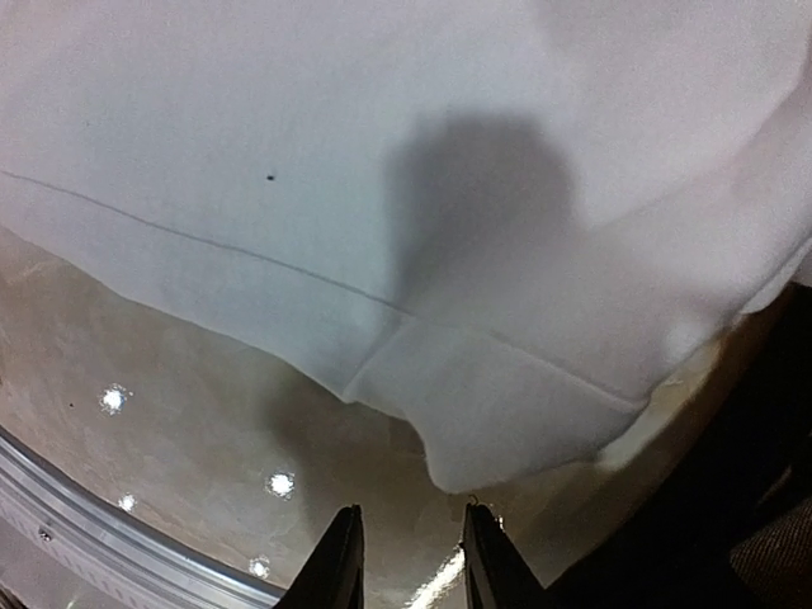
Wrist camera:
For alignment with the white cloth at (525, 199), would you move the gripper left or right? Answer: That's right.
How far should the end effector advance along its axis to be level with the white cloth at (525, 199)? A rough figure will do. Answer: 2 centimeters along the approach axis.
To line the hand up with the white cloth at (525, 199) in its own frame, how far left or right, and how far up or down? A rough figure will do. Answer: Move 2 centimeters to the right and 7 centimeters up.
